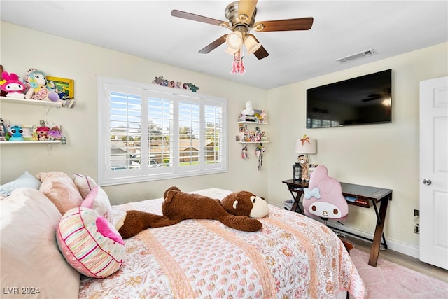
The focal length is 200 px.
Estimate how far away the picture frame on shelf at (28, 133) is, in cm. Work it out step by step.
Edge pixels: (20, 126), (37, 126)
Real size ≈ 15.7 cm
Apparent size = 37 - 20 = 17 px
Depth = focal length · real size / apparent size = 200 · 15.7 / 17 = 184.7 cm
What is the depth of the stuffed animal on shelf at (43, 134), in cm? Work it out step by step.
Edge pixels: (42, 125), (42, 140)
Real size ≈ 13.9 cm
Apparent size = 140 - 125 = 15 px
Depth = focal length · real size / apparent size = 200 · 13.9 / 15 = 185.3 cm
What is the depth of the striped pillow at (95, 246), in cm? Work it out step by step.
Edge pixels: (89, 208), (90, 277)
Real size ≈ 30.0 cm
Apparent size = √((90 - 89)² + (277 - 208)²) = 69 px
Depth = focal length · real size / apparent size = 200 · 30.0 / 69 = 87.0 cm
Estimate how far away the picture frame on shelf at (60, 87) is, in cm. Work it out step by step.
Edge pixels: (47, 84), (74, 84)
Real size ≈ 28.1 cm
Apparent size = 74 - 47 = 27 px
Depth = focal length · real size / apparent size = 200 · 28.1 / 27 = 208.1 cm
